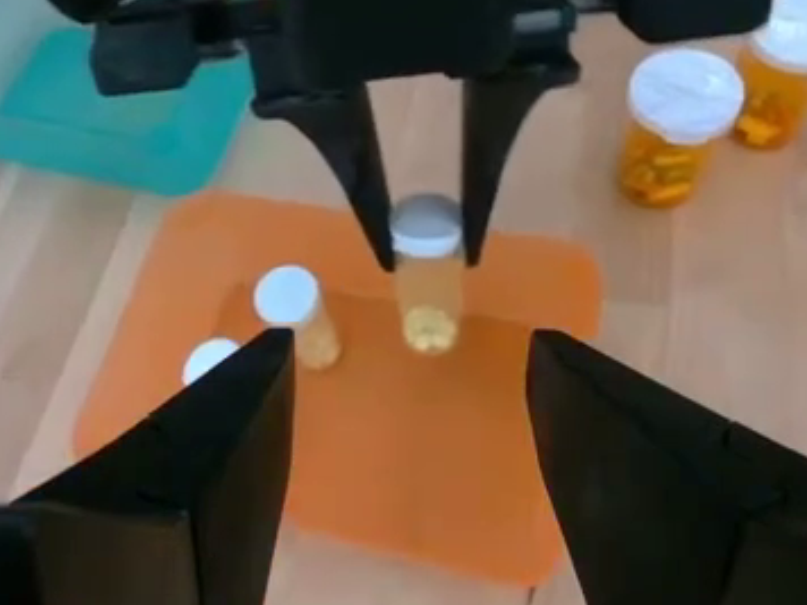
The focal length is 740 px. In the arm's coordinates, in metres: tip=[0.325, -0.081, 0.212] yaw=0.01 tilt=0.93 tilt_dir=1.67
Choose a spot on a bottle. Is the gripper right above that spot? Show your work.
Bottle: at (685, 84)
Going straight down, the gripper lands at: (436, 591)
Gap right in the picture ≈ 0.122 m
Gap up in the picture ≈ 0.185 m
Picture right, in the arm's axes = (cos(yaw), sin(yaw)) = (cos(0.01), sin(0.01)) = (1.000, 0.010)
Picture up, in the arm's axes = (-sin(yaw), cos(yaw)) = (-0.010, 1.000)
Move = gap right × picture right + gap up × picture up = 0.122 × (1.000, 0.010) + 0.185 × (-0.010, 1.000) = (0.120, 0.186) m
Goal = tip + move = (0.325, -0.081) + (0.120, 0.186) = (0.445, 0.105) m
Length of the move = √(0.120² + 0.186²) = 0.221 m
Lined up (within 0.02 m)? 0.221 ≥ 0.02, so no
